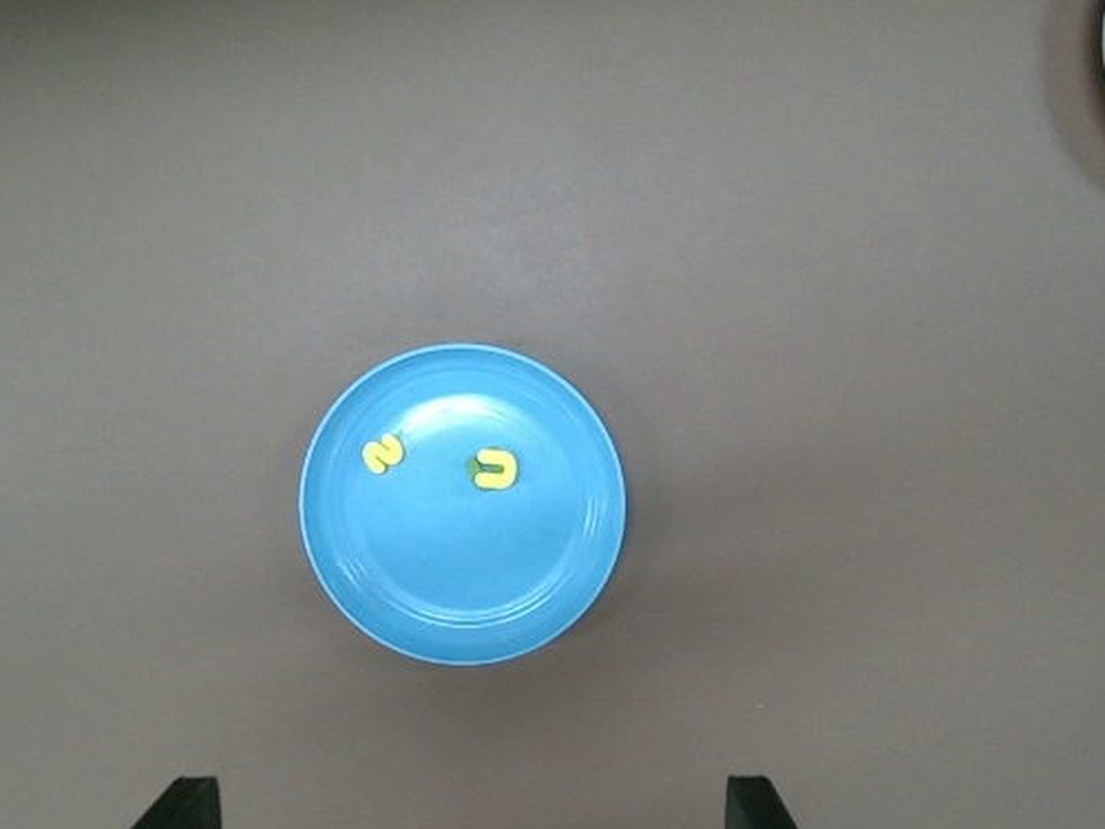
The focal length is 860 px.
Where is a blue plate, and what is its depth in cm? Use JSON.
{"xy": [462, 498], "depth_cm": 53.8}
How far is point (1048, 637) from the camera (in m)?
0.560
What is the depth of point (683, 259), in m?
0.529
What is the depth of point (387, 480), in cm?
53.6
